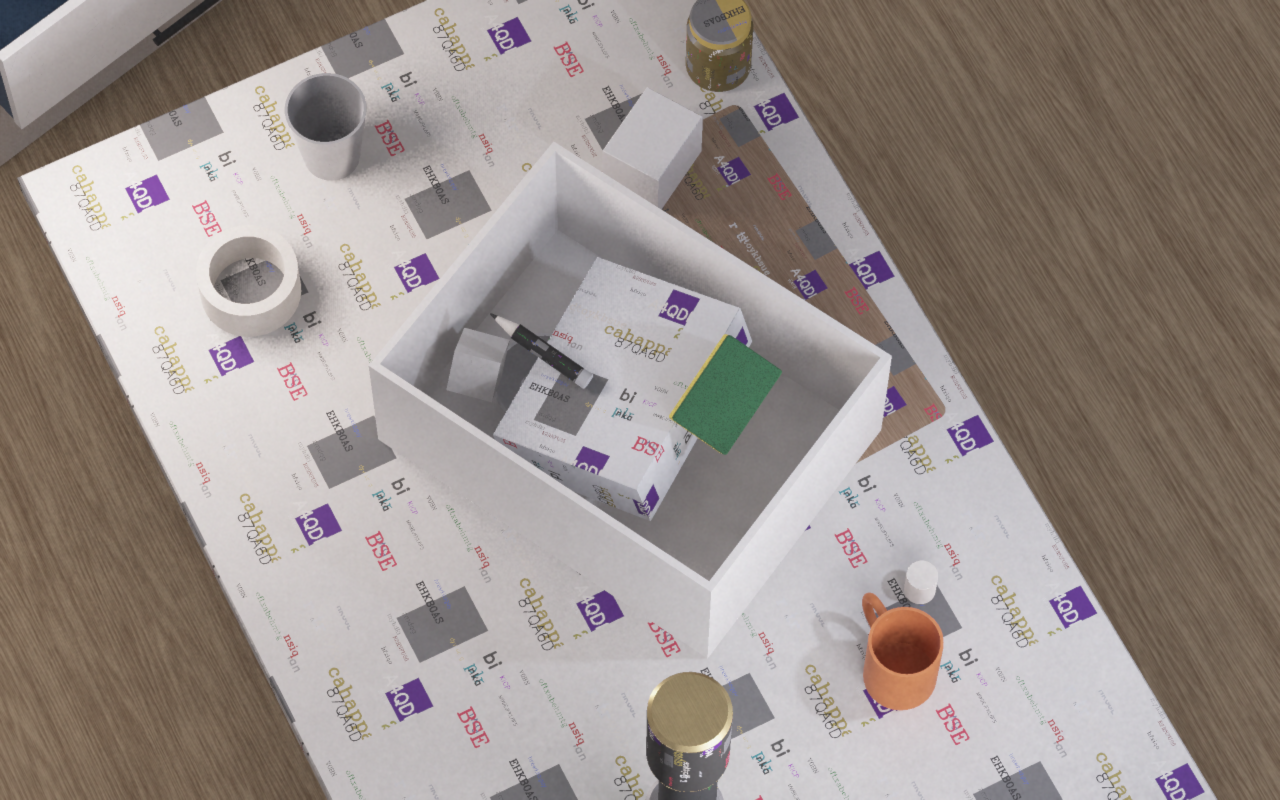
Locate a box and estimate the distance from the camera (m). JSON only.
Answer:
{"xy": [626, 390], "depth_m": 3.828}

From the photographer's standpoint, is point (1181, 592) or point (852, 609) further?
point (1181, 592)

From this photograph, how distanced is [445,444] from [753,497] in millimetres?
316

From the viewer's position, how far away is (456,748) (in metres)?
3.81

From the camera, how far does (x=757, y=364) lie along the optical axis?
12.413 feet

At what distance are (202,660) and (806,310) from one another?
1.07 meters

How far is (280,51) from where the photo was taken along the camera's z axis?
4910 mm

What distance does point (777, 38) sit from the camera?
492.1 cm

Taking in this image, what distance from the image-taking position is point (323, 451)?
3.94m

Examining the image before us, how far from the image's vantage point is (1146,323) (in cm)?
475.7

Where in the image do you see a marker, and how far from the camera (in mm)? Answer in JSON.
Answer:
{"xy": [545, 352], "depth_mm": 3829}

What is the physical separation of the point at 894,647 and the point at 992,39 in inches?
50.78

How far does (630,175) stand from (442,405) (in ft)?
1.24

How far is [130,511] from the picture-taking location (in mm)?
4647

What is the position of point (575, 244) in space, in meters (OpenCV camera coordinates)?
(-0.066, -0.158, 4.032)

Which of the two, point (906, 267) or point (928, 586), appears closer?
point (928, 586)

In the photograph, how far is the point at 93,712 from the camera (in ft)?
14.90

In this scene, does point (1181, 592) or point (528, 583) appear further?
point (1181, 592)

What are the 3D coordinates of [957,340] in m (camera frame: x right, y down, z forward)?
(0.380, -0.071, 4.746)
